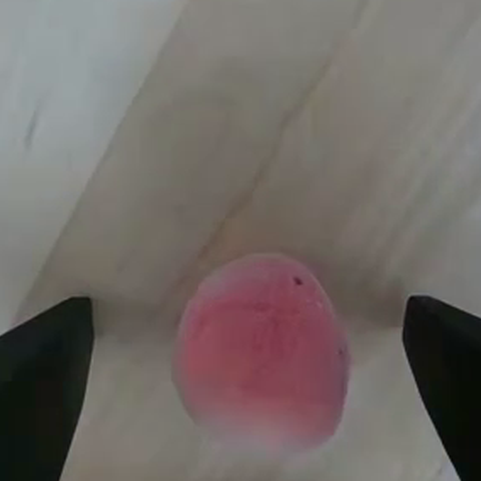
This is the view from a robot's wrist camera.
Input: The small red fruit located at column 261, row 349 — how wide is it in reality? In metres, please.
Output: About 0.029 metres.
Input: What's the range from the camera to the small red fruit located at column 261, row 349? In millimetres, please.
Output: About 88 millimetres.
